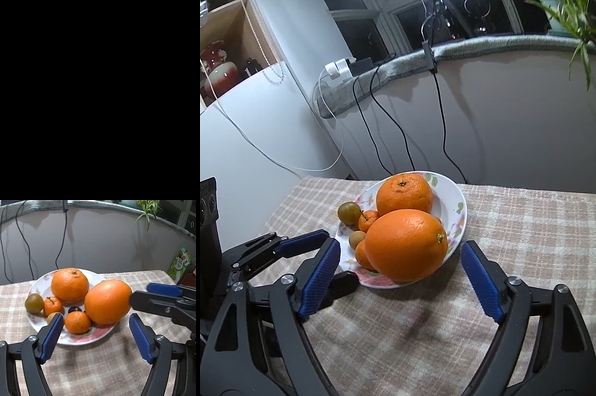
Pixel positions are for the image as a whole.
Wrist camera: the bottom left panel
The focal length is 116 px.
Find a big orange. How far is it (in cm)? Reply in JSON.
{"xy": [108, 301], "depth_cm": 15.0}
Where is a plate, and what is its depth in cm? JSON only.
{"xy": [80, 340], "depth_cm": 15.1}
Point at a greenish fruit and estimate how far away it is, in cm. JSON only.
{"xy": [34, 303], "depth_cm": 16.0}
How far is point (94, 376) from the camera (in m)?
0.14
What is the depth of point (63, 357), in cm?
15.2
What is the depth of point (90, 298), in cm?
15.8
